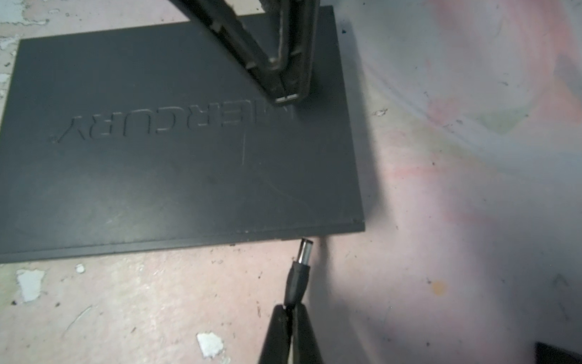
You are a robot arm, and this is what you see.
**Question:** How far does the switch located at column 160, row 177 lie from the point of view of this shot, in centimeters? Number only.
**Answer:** 11

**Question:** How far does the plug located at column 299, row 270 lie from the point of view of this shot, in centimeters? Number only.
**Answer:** 10

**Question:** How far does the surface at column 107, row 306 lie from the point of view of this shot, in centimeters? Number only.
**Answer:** 11

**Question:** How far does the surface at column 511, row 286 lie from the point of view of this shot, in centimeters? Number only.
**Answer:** 11

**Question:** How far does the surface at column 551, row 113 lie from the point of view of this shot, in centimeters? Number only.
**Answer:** 13

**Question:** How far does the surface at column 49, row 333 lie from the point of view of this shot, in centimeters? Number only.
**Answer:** 11

